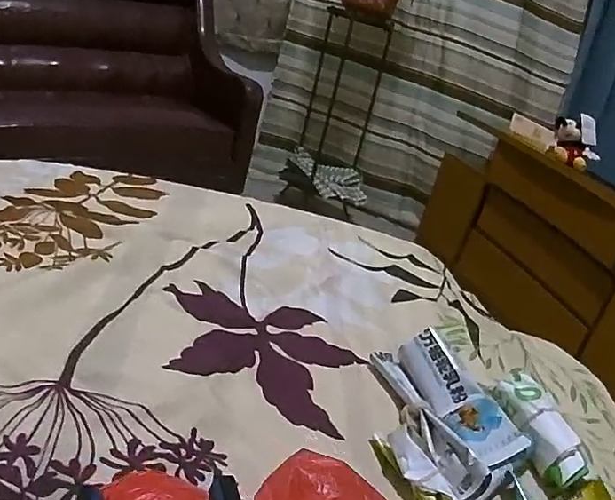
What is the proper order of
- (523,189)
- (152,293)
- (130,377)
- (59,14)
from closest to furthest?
(130,377) → (152,293) → (523,189) → (59,14)

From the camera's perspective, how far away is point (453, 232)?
2220 millimetres

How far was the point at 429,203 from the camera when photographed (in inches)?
93.66

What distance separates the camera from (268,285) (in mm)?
385

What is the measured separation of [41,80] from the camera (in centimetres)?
200.4

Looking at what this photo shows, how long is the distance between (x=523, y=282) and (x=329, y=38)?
1389mm

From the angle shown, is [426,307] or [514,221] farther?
[514,221]

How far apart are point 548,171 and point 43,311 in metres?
1.805

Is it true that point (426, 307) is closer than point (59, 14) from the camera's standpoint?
Yes

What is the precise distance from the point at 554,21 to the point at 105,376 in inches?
106.32

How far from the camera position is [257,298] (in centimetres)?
36.3

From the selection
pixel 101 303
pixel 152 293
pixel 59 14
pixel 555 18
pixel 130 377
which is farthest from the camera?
pixel 555 18

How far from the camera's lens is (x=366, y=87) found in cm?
250.0

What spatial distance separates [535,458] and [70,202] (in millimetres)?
425

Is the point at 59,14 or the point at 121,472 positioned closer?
the point at 121,472

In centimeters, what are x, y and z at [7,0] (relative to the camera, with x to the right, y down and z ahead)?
(-116.9, -115.4, 192.7)

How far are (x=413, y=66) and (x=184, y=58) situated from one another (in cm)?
109.4

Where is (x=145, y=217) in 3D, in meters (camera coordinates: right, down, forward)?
(-0.145, -0.032, 0.482)

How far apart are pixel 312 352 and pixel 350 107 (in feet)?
7.719

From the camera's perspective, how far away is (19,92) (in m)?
1.904

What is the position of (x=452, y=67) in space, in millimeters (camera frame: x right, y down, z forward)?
(734, -888, 2488)

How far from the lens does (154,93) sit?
7.683ft

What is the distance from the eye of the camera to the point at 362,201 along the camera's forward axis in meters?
2.533
